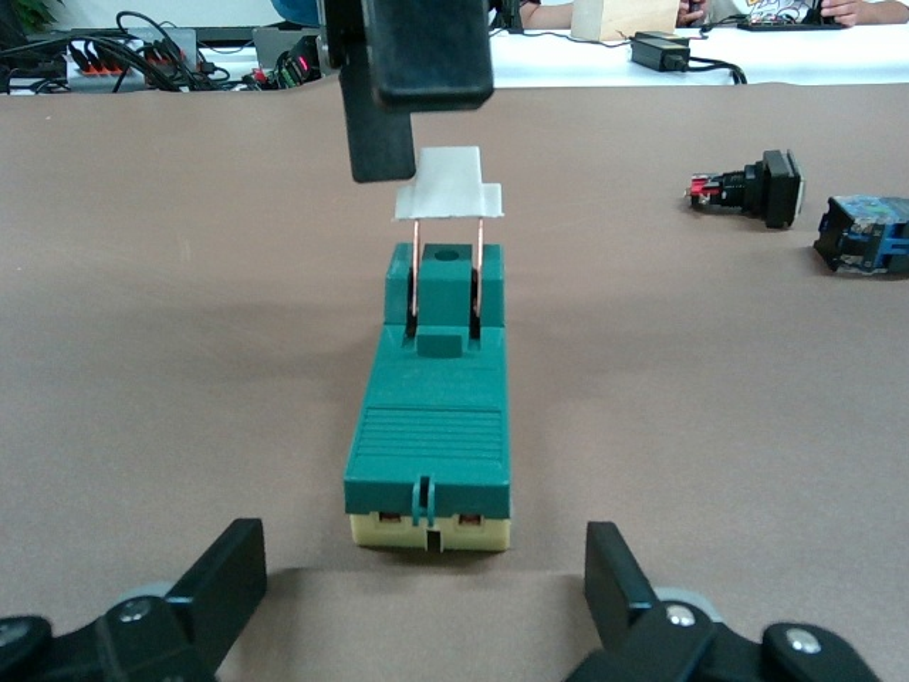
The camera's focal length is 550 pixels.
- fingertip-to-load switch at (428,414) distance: 0.044 m
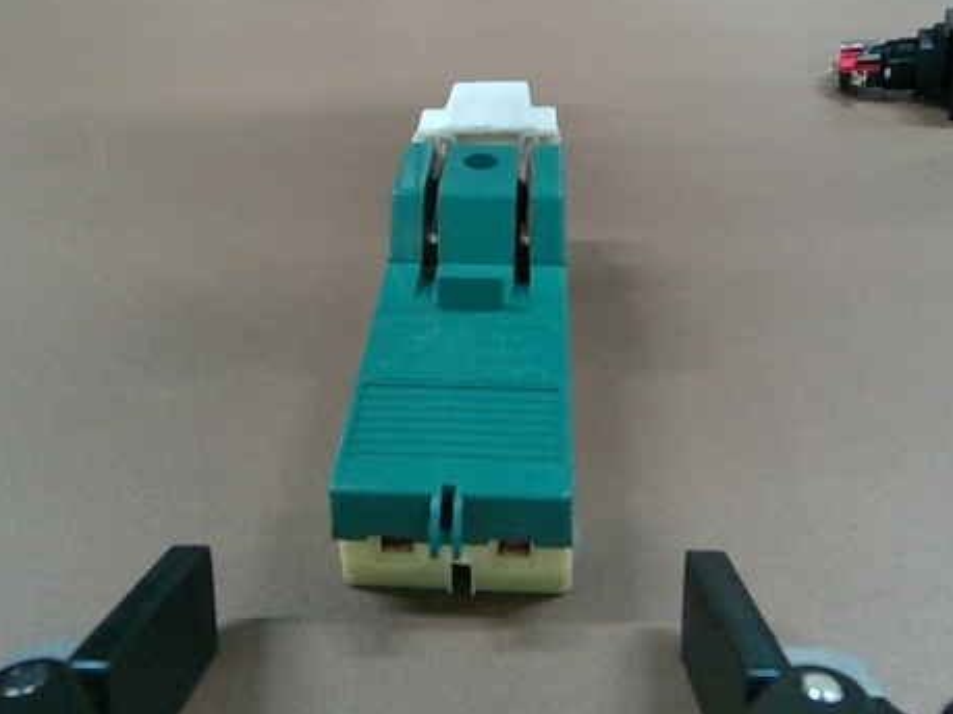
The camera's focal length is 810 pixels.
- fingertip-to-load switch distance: 0.049 m
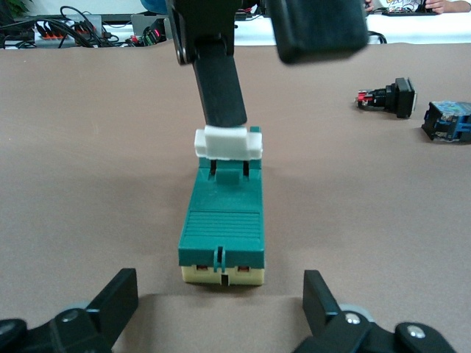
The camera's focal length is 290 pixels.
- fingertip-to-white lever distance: 0.085 m
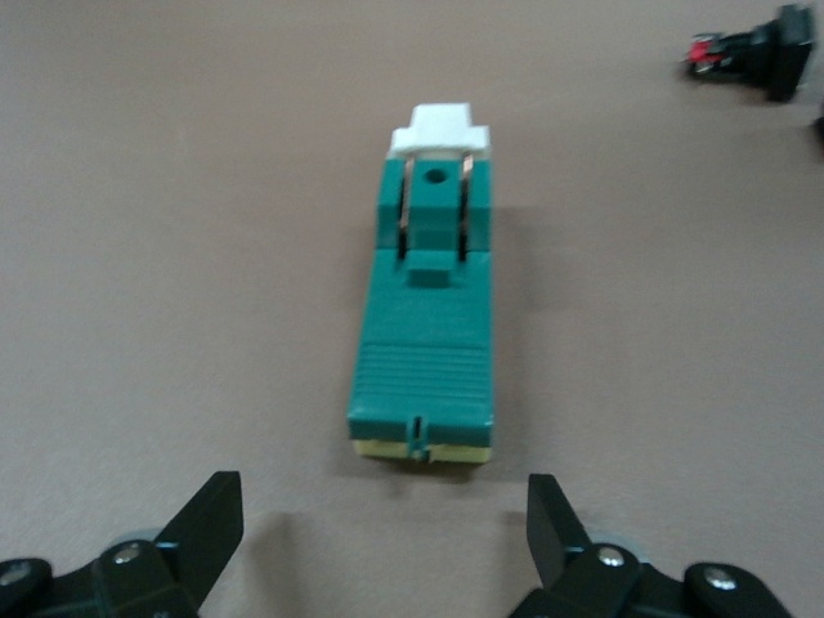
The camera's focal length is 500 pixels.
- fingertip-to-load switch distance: 0.061 m
